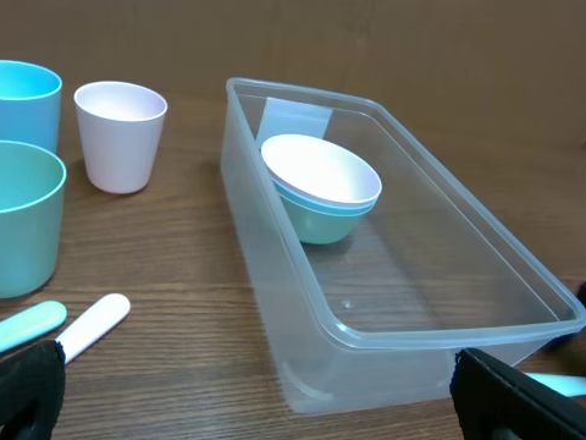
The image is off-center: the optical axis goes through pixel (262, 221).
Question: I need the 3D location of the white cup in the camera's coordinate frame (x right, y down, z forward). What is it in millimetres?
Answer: (-133, -106, 371)

